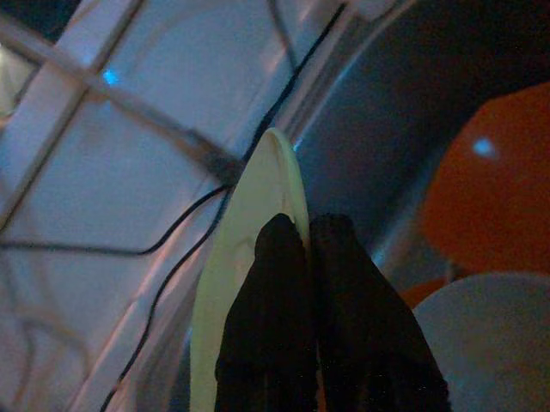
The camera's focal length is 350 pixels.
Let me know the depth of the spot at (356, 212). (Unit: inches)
15.5 inches
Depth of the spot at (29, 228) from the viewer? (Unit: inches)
14.5 inches
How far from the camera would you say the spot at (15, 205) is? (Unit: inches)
14.1 inches
